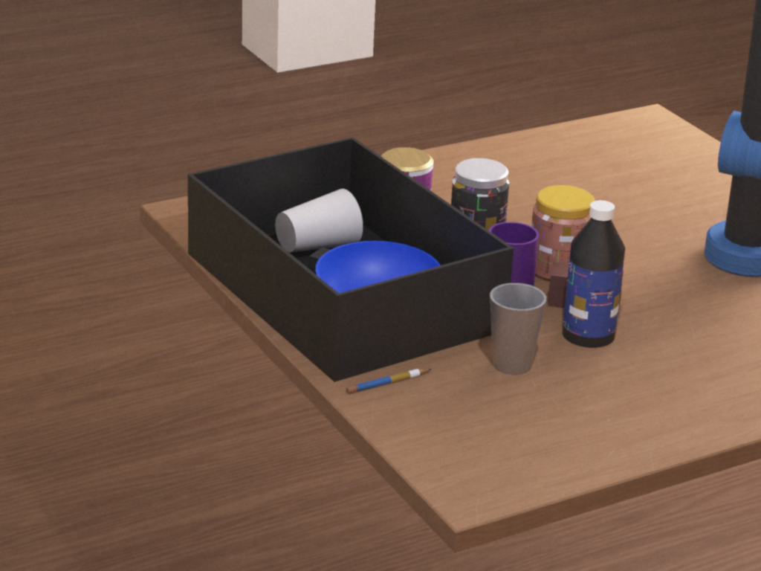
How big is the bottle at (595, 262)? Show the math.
Physical size ≈ 19.1 cm
Endpoints: (587, 347), (602, 201)
Size in pixels = sqrt((602 - 587)^2 + (347 - 201)^2) = 147 px
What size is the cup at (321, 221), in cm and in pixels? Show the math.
Physical size ≈ 11.8 cm
Endpoints: (276, 231), (361, 213)
Size in pixels = sqrt((361 - 276)^2 + (231 - 213)^2) = 87 px
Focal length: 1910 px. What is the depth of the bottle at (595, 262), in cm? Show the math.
Distance from the camera = focal length * physical size / size in pixels = 1910 * 19.1 / 147 = 248.2 cm
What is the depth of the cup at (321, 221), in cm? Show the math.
Distance from the camera = focal length * physical size / size in pixels = 1910 * 11.8 / 87 = 259.1 cm
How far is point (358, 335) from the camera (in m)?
2.32
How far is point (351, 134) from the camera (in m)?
4.88
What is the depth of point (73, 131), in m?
4.82
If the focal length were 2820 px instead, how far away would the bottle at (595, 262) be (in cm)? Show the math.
Distance from the camera = focal length * physical size / size in pixels = 2820 * 19.1 / 147 = 366.4 cm
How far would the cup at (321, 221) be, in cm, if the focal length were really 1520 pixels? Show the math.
Distance from the camera = focal length * physical size / size in pixels = 1520 * 11.8 / 87 = 206.2 cm
